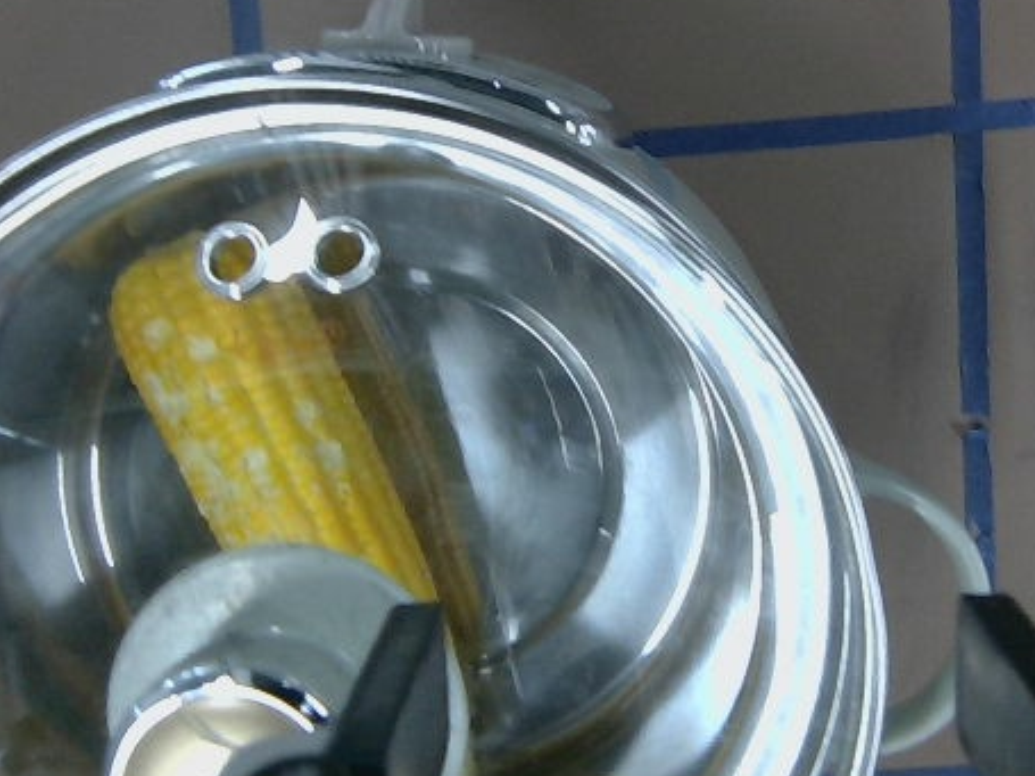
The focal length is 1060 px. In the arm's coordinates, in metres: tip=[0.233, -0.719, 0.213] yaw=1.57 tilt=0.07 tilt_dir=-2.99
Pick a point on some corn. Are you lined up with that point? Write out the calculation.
Corn: at (242, 388)
Going straight down, the gripper lands at: (666, 424)
Gap right in the picture ≈ -0.110 m
Gap up in the picture ≈ 0.022 m
Picture right, in the arm's axes = (cos(yaw), sin(yaw)) = (cos(1.57), sin(1.57)) = (0.001, 1.000)
Picture up, in the arm's axes = (-sin(yaw), cos(yaw)) = (-1.000, 0.001)
Move = gap right × picture right + gap up × picture up = -0.110 × (0.001, 1.000) + 0.022 × (-1.000, 0.001) = (-0.022, -0.110) m
New position = tip + move = (0.233, -0.719) + (-0.022, -0.110) = (0.211, -0.829) m
Distance to move = √((-0.022)² + (-0.110)²) = 0.112 m
Lined up (within 0.02 m)? 0.112 ≥ 0.02, so no
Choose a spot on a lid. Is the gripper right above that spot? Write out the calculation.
Lid: at (365, 308)
Going straight down, the gripper lands at: (666, 424)
Gap right in the picture ≈ -0.088 m
Gap up in the picture ≈ 0.038 m
Picture right, in the arm's axes = (cos(yaw), sin(yaw)) = (cos(1.57), sin(1.57)) = (0.001, 1.000)
Picture up, in the arm's axes = (-sin(yaw), cos(yaw)) = (-1.000, 0.001)
Move = gap right × picture right + gap up × picture up = -0.088 × (0.001, 1.000) + 0.038 × (-1.000, 0.001) = (-0.038, -0.088) m
New position = tip + move = (0.233, -0.719) + (-0.038, -0.088) = (0.195, -0.807) m
Distance to move = √((-0.038)² + (-0.088)²) = 0.096 m
Lined up (within 0.02 m)? 0.096 ≥ 0.02, so no
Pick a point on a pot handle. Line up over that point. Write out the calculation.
Pot handle: at (924, 713)
Going straight down, the gripper lands at: (666, 424)
Gap right in the picture ≈ 0.059 m
Gap up in the picture ≈ -0.057 m
Picture right, in the arm's axes = (cos(yaw), sin(yaw)) = (cos(1.57), sin(1.57)) = (0.001, 1.000)
Picture up, in the arm's axes = (-sin(yaw), cos(yaw)) = (-1.000, 0.001)
Move = gap right × picture right + gap up × picture up = 0.059 × (0.001, 1.000) + (-0.057) × (-1.000, 0.001) = (0.057, 0.059) m
New position = tip + move = (0.233, -0.719) + (0.057, 0.059) = (0.290, -0.660) m
Distance to move = √(0.057² + 0.059²) = 0.082 m
Already lined up (within 0.02 m)? 0.082 ≥ 0.02, so no
